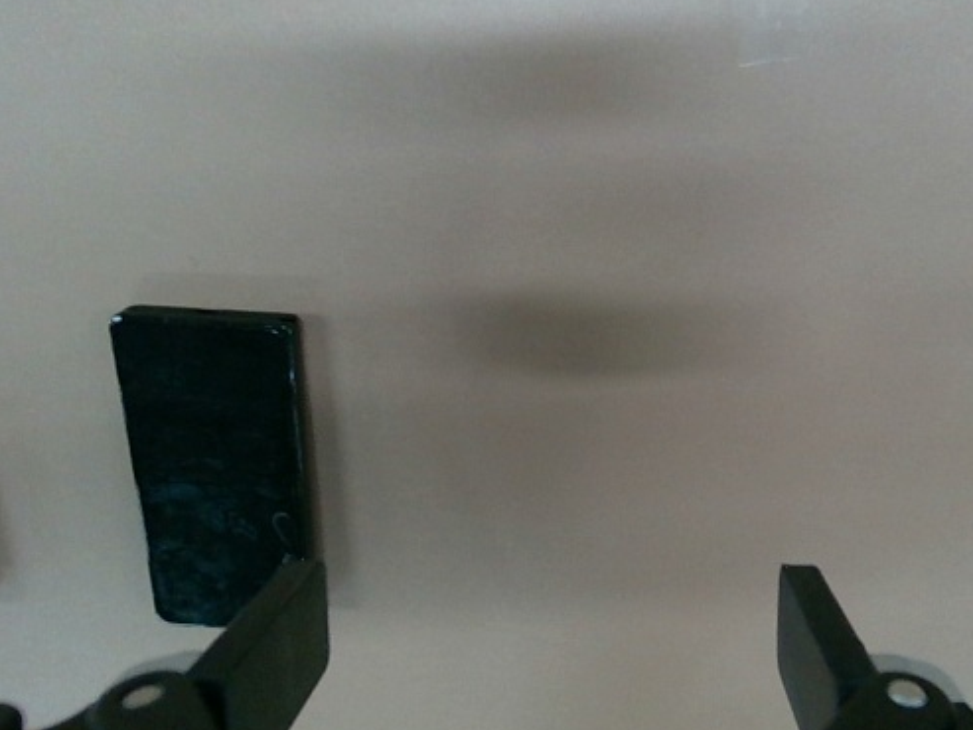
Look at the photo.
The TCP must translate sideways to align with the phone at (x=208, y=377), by 15 cm to the left.
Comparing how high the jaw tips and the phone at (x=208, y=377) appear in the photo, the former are lower.
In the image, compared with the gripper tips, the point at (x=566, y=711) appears lower.
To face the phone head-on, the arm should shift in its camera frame up.
